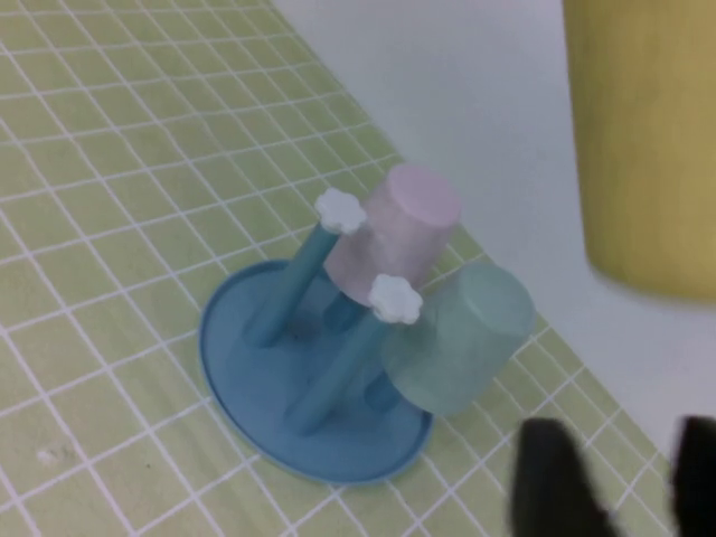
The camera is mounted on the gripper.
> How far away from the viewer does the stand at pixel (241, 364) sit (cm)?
47 centimetres
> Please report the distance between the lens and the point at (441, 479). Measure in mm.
497 millimetres
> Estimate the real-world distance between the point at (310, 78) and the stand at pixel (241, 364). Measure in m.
0.40 metres
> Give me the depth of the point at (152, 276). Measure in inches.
19 inches
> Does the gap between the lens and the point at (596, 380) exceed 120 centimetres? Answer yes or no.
No
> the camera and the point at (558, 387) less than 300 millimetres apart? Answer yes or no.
No
